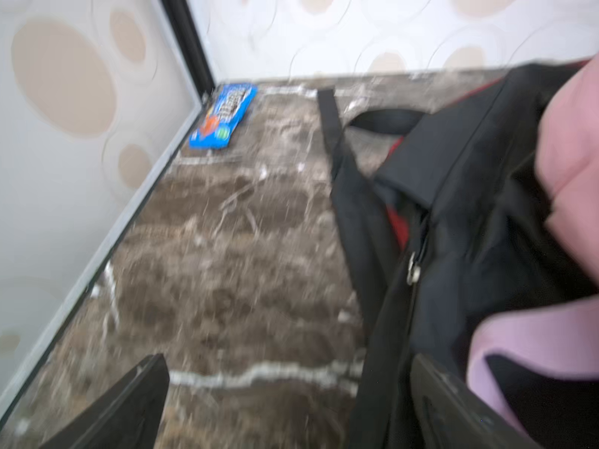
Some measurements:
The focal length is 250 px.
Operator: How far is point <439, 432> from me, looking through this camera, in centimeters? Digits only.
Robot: 8.0
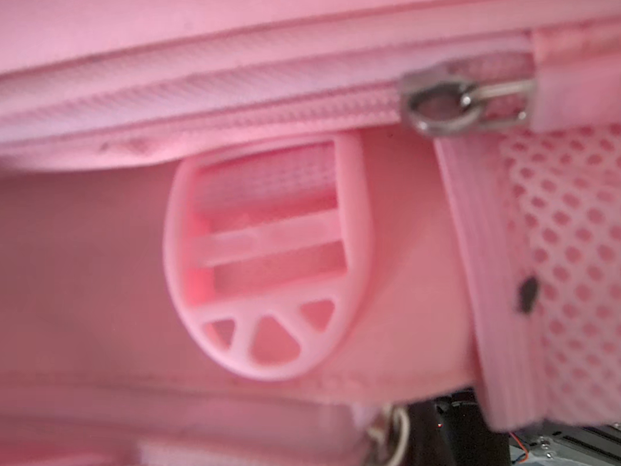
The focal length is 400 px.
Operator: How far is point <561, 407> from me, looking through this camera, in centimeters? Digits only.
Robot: 7.8
